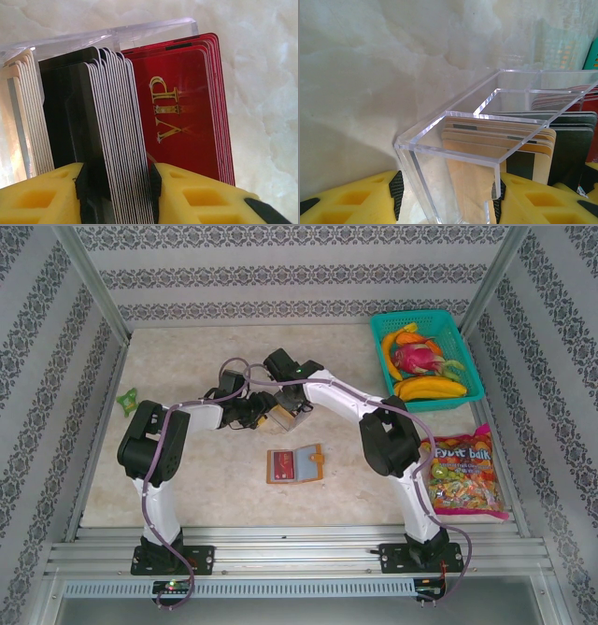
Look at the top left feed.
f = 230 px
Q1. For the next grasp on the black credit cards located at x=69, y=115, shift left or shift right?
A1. It's left for the black credit cards located at x=69, y=115.

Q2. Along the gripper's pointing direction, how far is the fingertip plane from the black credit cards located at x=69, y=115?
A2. Around 8 millimeters to go.

